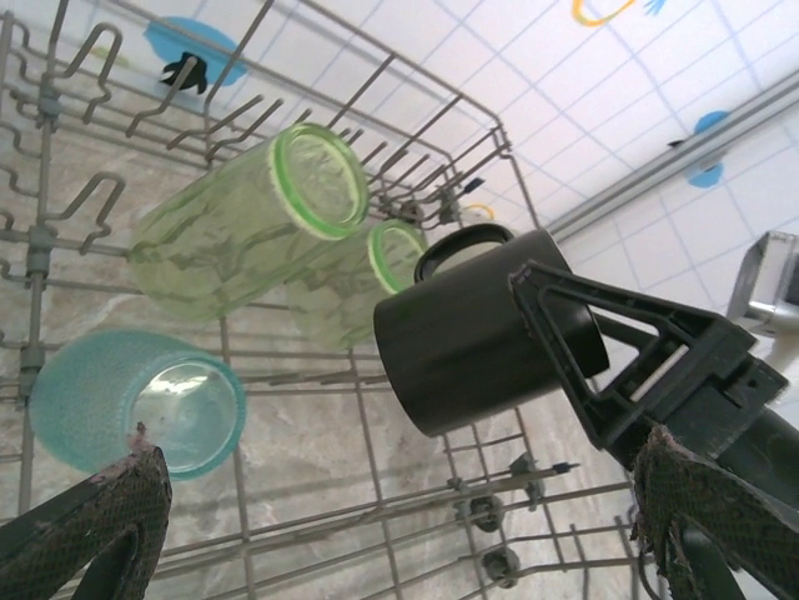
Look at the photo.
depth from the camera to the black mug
0.225 meters, roughly.
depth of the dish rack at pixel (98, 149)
0.372 meters, roughly.
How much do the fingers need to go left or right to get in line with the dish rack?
About 0.234 meters to the left, I think.
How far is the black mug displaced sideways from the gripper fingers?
0.028 meters to the right.
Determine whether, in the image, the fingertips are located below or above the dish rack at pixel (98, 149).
In the image, the fingertips are below the dish rack at pixel (98, 149).
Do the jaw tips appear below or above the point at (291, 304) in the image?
The jaw tips appear below the point at (291, 304) in the image.
